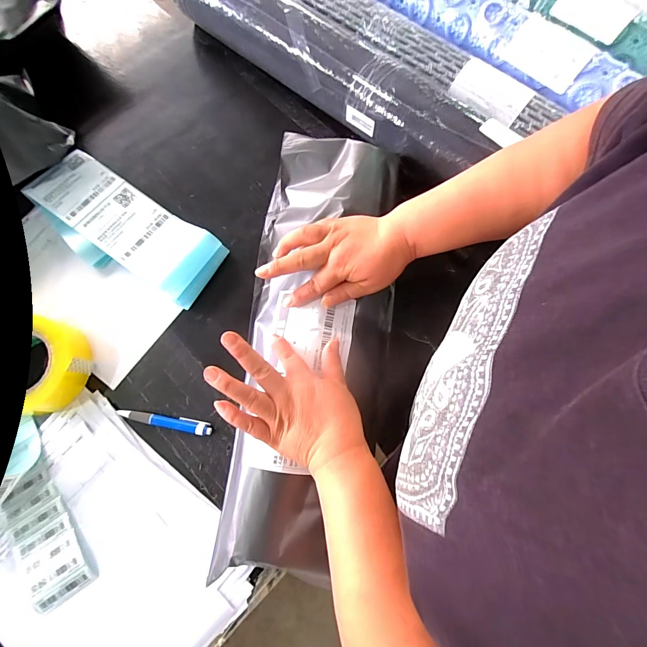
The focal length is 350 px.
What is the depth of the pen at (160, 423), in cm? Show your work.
Edges: (117, 411), (213, 431)
Actual span across the view ~ 12.6 cm
Span in pixels = sqrt((213 - 117)**2 + (431 - 411)**2) = 98 px
Depth = focal length * actual span / span in pixels = 350 * 12.6 / 98 = 45.0 cm
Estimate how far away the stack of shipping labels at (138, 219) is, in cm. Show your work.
Edges: (36, 178), (205, 286)
Actual span across the view ~ 28.9 cm
Span in pixels = sqrt((205 - 36)**2 + (286 - 178)**2) = 201 px
Depth = focal length * actual span / span in pixels = 350 * 28.9 / 201 = 50.3 cm
